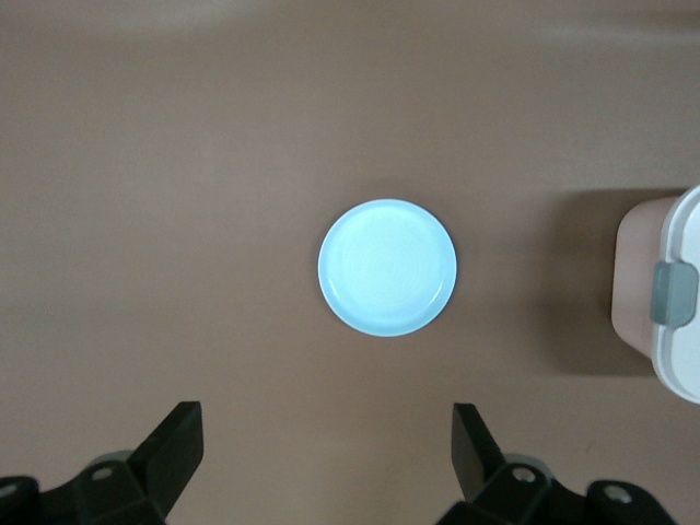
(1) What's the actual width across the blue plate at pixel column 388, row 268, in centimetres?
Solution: 18.7 cm.
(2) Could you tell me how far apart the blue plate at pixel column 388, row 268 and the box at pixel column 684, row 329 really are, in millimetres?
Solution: 334 mm.
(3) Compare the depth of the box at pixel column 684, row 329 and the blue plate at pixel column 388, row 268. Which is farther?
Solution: The blue plate.
